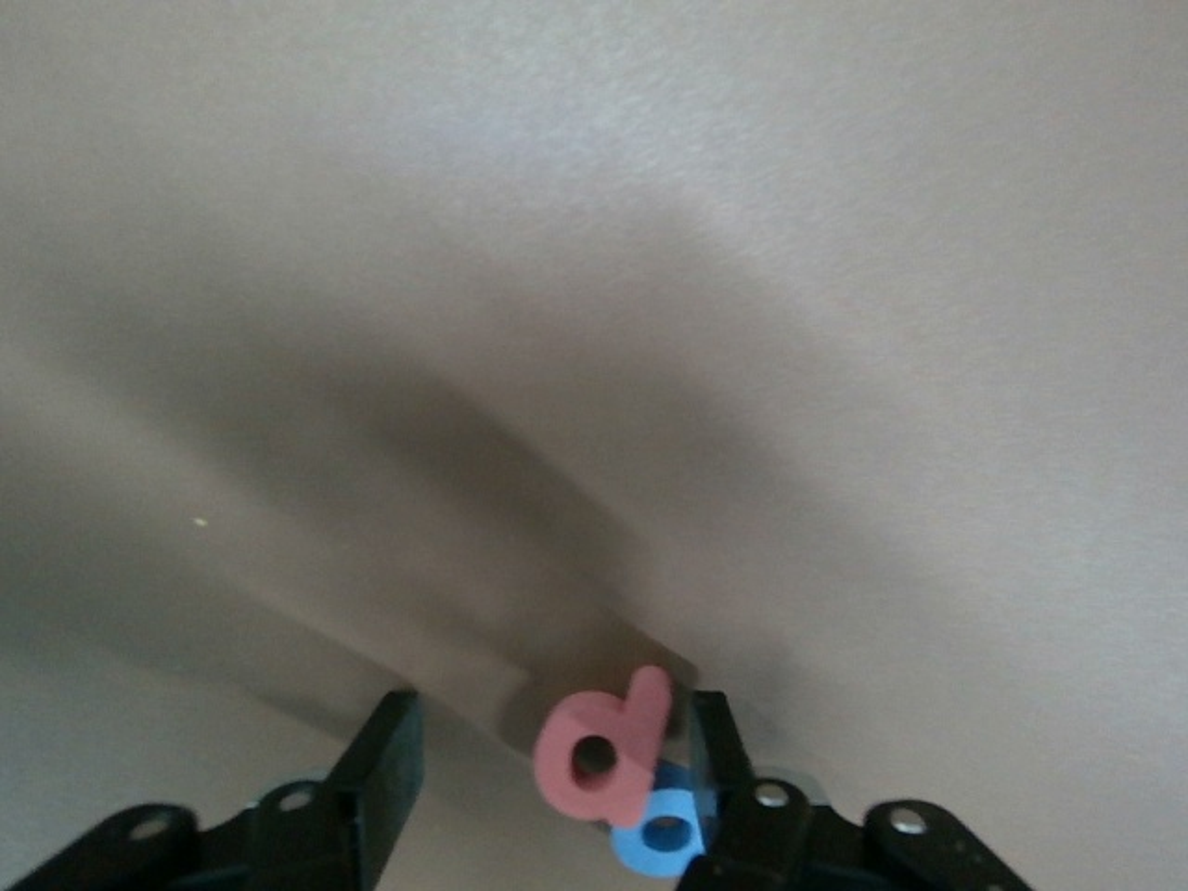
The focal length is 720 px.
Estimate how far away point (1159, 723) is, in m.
0.162
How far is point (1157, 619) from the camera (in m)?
0.154
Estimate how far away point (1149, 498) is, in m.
0.145
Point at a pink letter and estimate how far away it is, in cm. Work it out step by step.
Location: (633, 723)
Endpoints: (544, 725), (657, 752)
Span in the image = sqrt((657 - 544)^2 + (752 - 725)^2) = 116 px
Real span ≈ 2.3 cm
Depth = focal length * real span / span in the image = 720 * 2.3 / 116 = 14.3 cm
